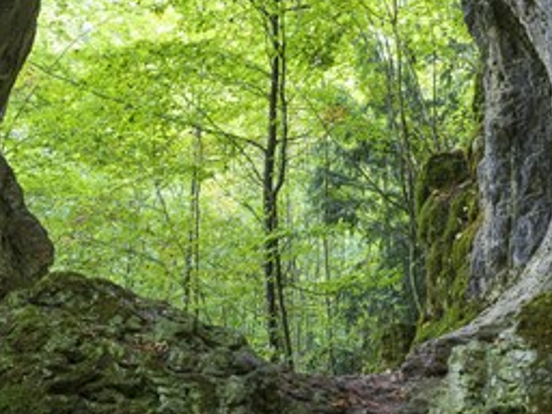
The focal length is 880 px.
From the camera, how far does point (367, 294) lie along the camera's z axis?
16021 millimetres

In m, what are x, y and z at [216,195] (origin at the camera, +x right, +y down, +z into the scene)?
(-1.51, -0.34, 23.15)

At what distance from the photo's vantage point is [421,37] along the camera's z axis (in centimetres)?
1462

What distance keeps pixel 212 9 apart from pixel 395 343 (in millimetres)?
5838

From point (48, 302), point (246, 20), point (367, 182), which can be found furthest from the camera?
point (367, 182)

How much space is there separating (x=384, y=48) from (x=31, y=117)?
232 inches

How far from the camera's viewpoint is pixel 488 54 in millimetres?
11281

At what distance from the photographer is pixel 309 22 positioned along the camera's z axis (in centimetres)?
1344

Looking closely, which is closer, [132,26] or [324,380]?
[324,380]

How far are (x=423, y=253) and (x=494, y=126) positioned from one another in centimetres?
377

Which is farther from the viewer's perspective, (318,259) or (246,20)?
(318,259)

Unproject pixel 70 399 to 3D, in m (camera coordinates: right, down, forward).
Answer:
(-1.03, 0.96, 4.73)

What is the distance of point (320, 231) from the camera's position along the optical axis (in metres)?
13.2

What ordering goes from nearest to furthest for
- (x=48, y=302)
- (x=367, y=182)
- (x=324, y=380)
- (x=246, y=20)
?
(x=48, y=302) → (x=324, y=380) → (x=246, y=20) → (x=367, y=182)

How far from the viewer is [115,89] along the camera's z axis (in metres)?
13.3

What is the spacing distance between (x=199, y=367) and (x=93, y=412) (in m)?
0.84

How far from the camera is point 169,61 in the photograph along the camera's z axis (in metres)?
13.4

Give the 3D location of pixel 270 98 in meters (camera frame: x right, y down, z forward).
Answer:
(-0.08, -1.71, 13.75)

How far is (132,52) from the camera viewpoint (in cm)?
1323

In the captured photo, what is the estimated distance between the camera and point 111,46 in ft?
48.8

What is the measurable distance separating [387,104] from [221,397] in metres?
10.7

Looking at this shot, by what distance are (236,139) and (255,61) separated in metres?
1.37

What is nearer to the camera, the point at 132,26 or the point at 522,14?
the point at 522,14
